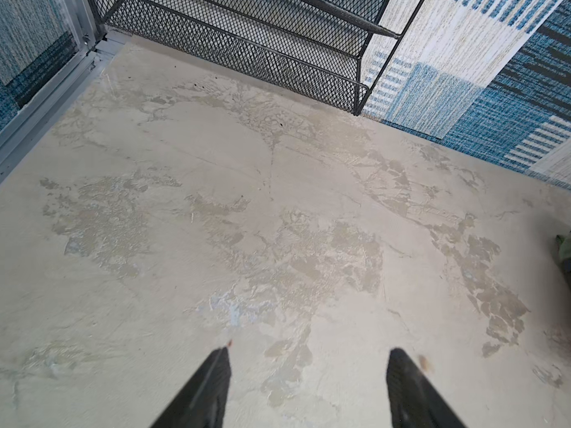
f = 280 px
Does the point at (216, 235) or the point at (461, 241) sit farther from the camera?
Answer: the point at (461, 241)
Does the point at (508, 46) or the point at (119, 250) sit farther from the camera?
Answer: the point at (508, 46)
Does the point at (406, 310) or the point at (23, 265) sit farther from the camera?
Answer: the point at (406, 310)
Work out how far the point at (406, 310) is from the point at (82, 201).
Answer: 0.384 m
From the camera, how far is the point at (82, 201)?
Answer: 0.315 m
